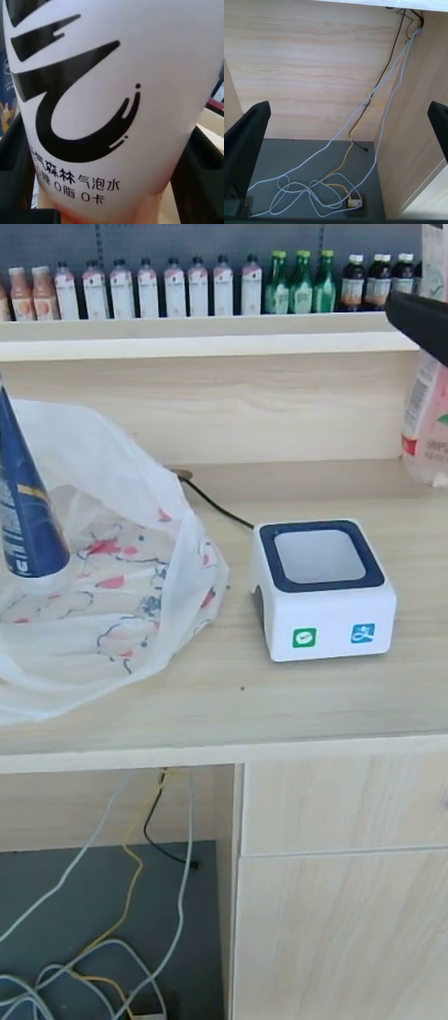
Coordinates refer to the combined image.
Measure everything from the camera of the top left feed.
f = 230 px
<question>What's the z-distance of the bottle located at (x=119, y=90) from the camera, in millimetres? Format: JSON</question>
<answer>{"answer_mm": 58}</answer>
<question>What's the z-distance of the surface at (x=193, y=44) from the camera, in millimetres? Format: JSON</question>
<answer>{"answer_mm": 56}</answer>
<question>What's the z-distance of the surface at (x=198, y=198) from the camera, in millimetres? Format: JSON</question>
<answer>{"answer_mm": 80}</answer>
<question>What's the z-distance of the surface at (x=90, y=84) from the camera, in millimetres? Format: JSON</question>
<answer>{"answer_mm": 57}</answer>
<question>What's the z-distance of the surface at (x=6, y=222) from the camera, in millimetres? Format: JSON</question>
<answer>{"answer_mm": 57}</answer>
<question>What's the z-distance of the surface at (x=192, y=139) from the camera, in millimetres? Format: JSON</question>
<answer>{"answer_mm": 101}</answer>
